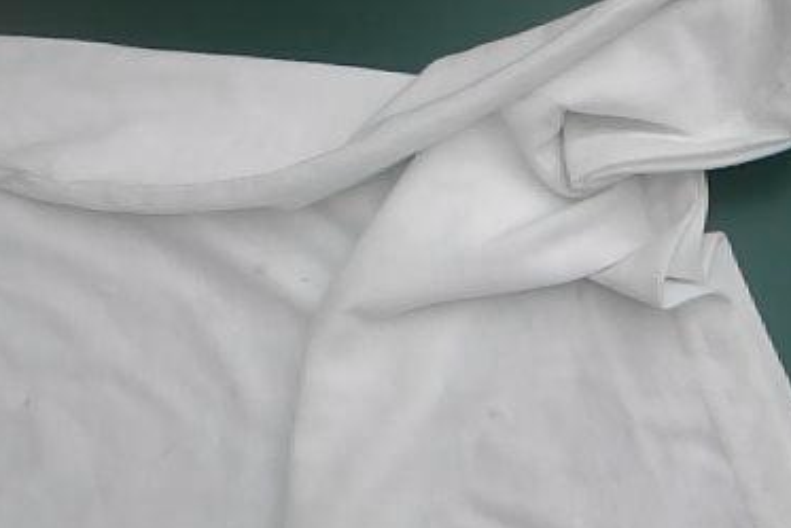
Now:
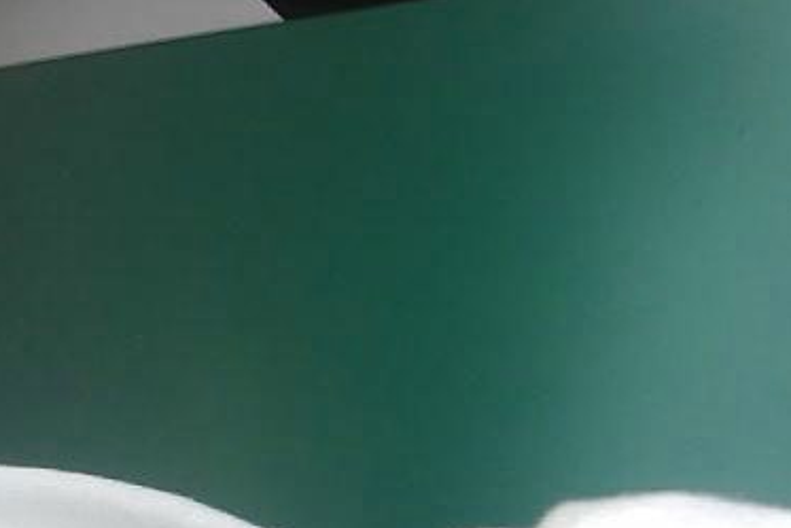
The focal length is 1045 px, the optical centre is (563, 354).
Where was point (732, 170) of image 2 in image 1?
out of view
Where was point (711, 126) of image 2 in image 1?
out of view
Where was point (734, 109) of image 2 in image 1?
out of view
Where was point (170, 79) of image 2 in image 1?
out of view
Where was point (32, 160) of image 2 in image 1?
out of view
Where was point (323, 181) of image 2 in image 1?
out of view
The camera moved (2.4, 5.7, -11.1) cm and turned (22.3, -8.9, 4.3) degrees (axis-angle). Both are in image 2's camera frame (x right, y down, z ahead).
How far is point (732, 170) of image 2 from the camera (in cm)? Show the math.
Match in image 1: out of view, so can't triangulate
Estimated depth: about 51.5 cm
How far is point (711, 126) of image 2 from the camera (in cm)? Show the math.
Match in image 1: out of view, so can't triangulate
Estimated depth: about 53.2 cm
